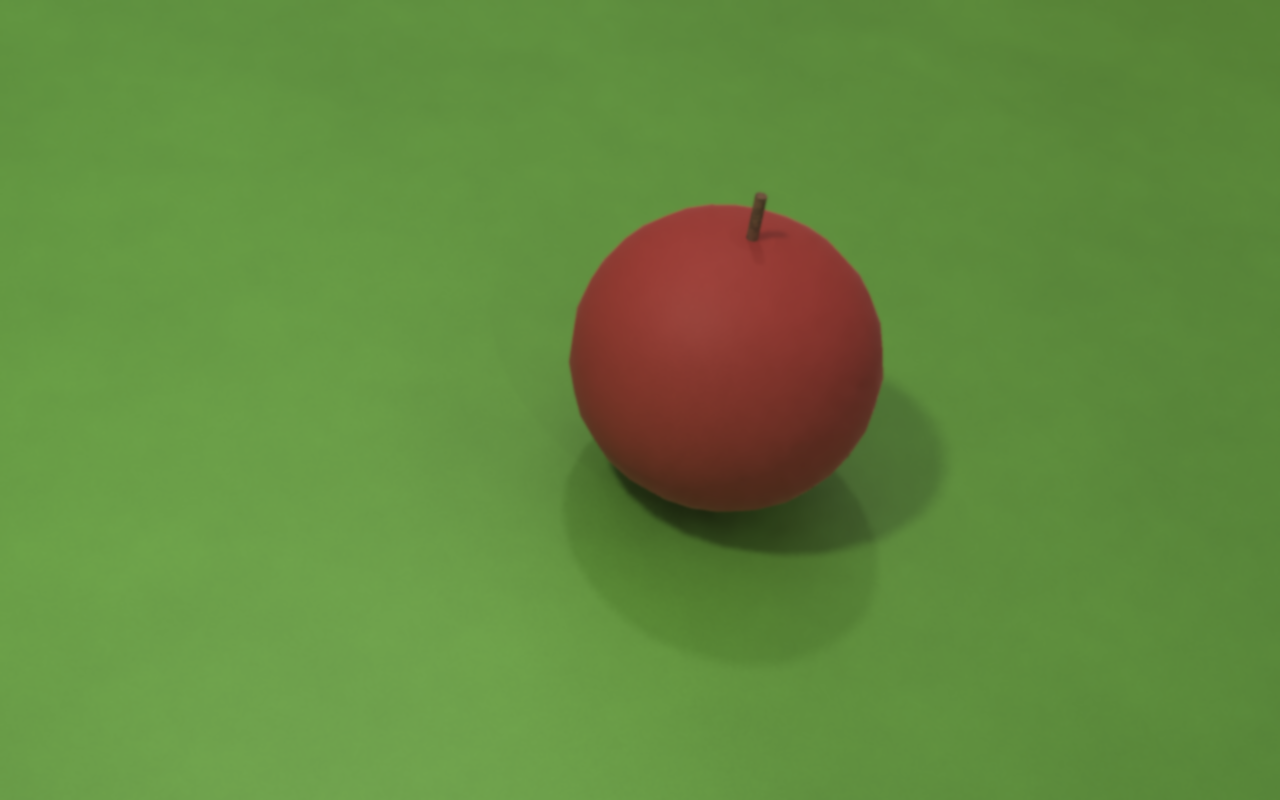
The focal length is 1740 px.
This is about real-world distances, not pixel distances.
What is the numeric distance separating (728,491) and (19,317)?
0.553 ft

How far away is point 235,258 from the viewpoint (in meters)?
0.422

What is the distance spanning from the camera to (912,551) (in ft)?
1.228

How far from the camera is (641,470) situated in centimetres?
35.3

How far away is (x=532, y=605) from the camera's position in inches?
13.62

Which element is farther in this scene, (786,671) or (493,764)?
(786,671)

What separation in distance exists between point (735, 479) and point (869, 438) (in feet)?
0.219

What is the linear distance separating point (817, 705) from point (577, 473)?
0.254ft

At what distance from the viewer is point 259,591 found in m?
0.338

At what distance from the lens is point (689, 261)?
343 mm

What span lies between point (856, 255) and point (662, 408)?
14.0cm

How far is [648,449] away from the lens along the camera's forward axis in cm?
34.6

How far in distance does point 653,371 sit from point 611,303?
0.018 meters

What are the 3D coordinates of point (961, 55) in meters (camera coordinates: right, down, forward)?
(0.105, -0.112, 0.564)

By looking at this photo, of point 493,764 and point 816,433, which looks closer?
point 493,764

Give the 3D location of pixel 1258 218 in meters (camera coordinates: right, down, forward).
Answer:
(0.181, -0.053, 0.509)

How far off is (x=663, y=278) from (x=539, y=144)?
0.500 ft

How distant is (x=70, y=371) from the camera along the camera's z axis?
38.1cm

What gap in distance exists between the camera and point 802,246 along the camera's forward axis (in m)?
0.351

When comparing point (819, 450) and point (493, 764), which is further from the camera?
point (819, 450)

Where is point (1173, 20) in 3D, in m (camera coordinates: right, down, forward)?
(0.187, -0.133, 0.609)
